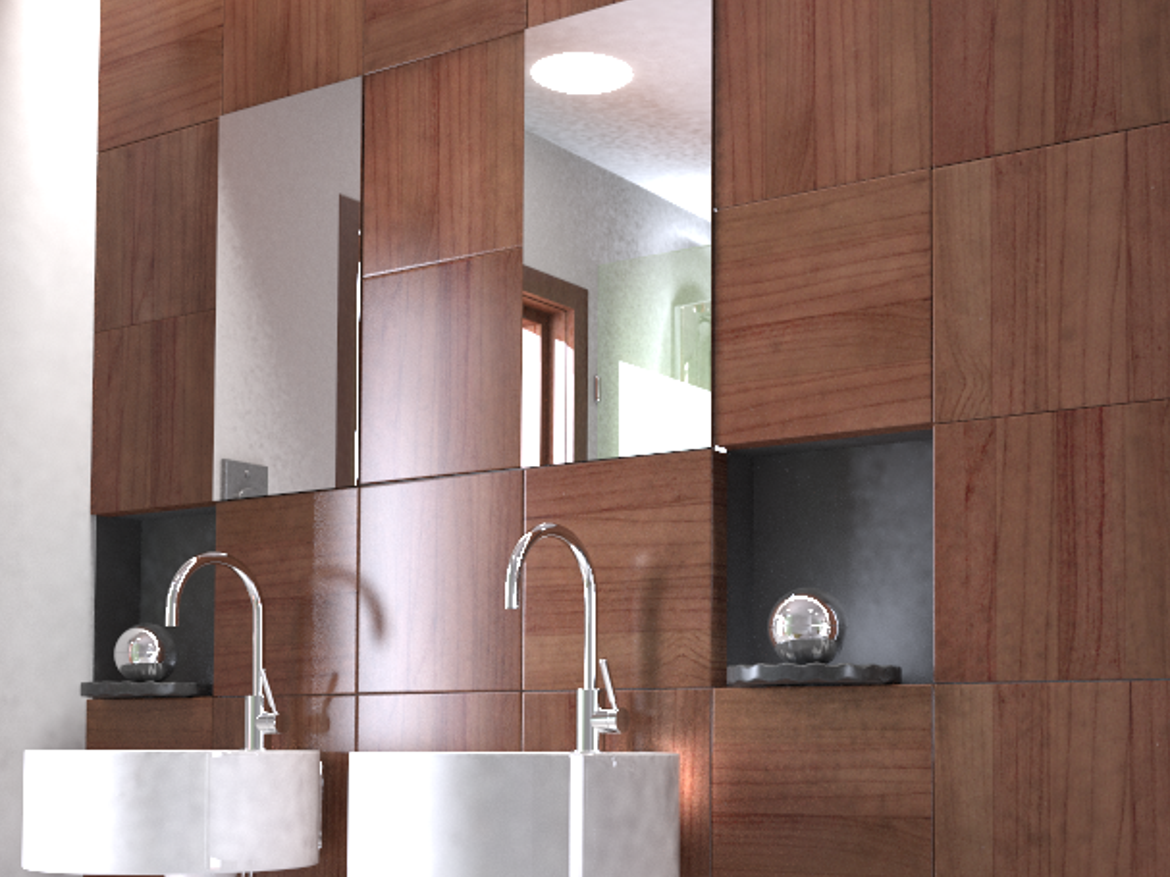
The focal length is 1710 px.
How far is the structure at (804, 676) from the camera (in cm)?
217.0
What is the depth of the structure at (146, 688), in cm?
285.3
